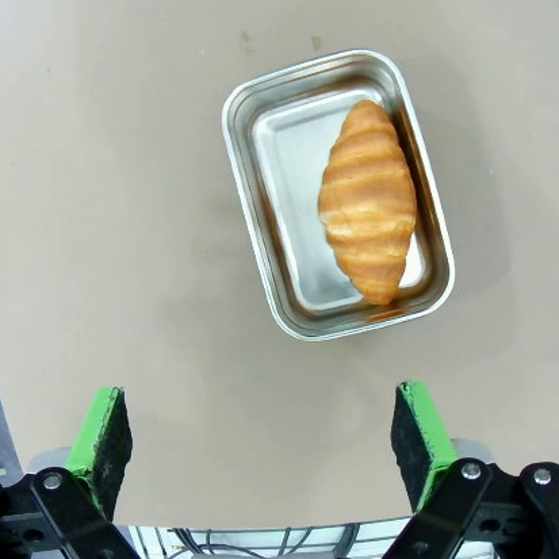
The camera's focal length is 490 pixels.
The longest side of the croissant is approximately 15 cm.
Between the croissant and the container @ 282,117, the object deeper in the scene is the container.
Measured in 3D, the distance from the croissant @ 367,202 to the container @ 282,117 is 10 cm.
